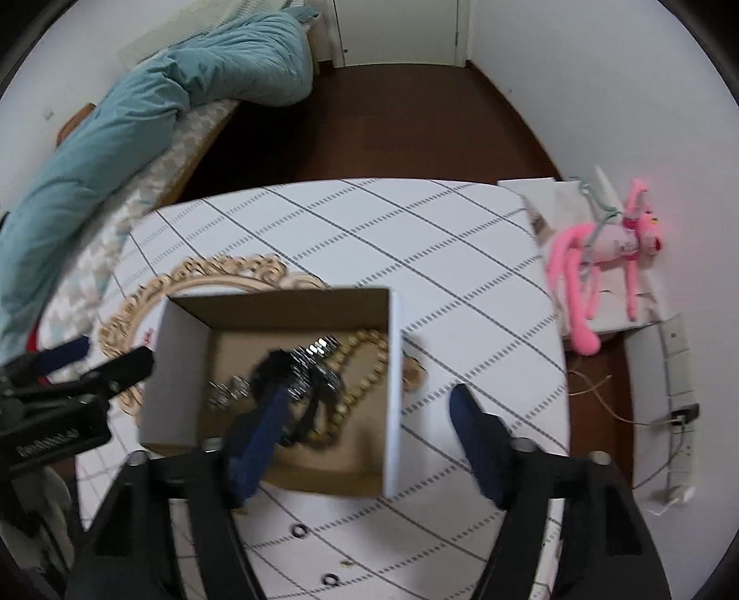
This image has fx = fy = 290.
Q1. Is the distance from the camera to the pink plush toy at (600, 249) greater than the distance to the spot at pixel (394, 344)?
A1. Yep.

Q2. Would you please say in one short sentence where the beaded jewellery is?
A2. The beaded jewellery is inside the open box on the table.

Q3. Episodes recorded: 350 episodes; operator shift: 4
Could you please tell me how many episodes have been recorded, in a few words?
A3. 350 episodes

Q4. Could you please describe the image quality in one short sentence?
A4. The image is somewhat soft and blurry.

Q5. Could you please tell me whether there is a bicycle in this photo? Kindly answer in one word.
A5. No

